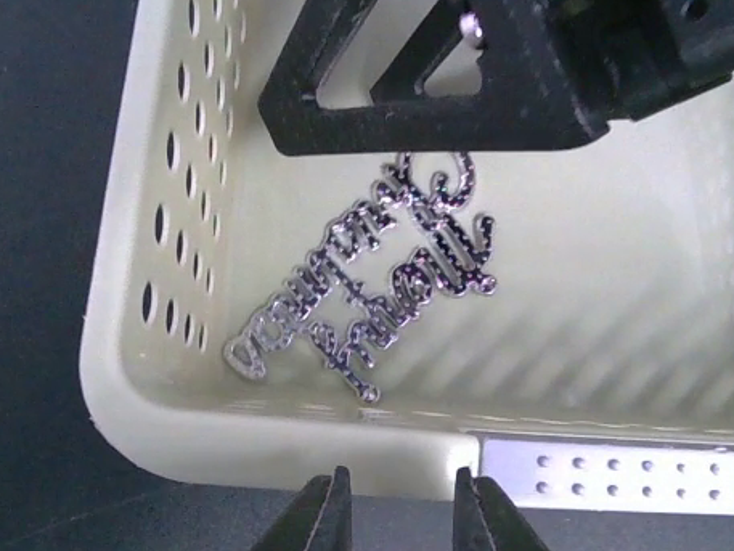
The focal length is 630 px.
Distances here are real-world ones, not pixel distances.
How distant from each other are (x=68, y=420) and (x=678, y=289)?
189 mm

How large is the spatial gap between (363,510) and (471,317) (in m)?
0.065

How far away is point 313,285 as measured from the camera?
187mm

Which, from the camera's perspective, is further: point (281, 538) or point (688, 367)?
point (688, 367)

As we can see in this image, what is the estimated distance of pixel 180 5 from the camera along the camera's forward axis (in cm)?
12.3

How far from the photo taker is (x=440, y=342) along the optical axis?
0.619ft

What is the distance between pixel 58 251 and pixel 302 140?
0.086 meters

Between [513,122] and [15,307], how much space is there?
0.482 feet

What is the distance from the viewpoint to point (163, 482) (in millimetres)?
173

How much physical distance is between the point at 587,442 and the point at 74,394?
0.137m

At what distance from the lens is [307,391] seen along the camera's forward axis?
181 millimetres

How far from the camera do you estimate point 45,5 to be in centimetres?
20.1

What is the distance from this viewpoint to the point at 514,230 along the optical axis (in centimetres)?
19.9

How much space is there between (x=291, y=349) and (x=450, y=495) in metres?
0.091

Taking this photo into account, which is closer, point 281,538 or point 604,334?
point 281,538

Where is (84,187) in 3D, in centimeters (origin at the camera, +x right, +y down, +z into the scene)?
(-8.3, -2.6, 18.9)

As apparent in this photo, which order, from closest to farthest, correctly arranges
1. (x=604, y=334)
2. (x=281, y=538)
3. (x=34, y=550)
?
(x=281, y=538), (x=34, y=550), (x=604, y=334)

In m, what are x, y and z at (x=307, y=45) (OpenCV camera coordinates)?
(-0.013, -0.049, 0.136)

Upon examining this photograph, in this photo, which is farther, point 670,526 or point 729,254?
point 729,254

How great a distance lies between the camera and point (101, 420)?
0.317 ft

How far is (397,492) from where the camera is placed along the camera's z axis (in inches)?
3.89

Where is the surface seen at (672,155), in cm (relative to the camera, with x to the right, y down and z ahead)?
(10.5, -4.2, 21.2)

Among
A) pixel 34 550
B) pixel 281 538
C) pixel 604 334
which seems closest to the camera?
pixel 281 538
